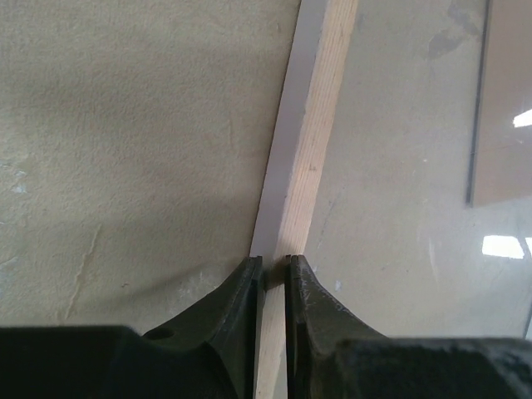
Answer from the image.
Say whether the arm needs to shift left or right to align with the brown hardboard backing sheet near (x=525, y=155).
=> Right
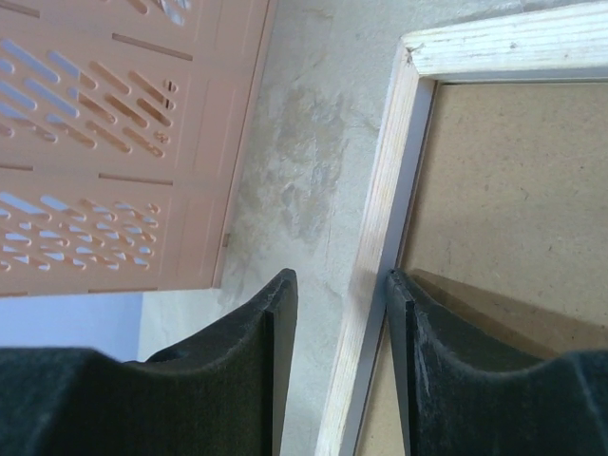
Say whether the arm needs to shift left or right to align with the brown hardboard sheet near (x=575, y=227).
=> Right
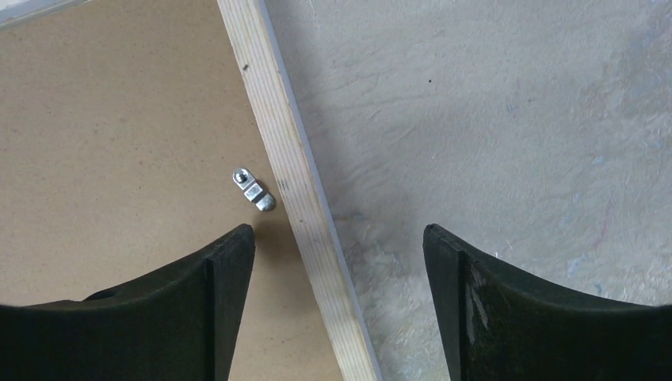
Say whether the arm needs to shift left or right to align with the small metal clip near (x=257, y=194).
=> Left
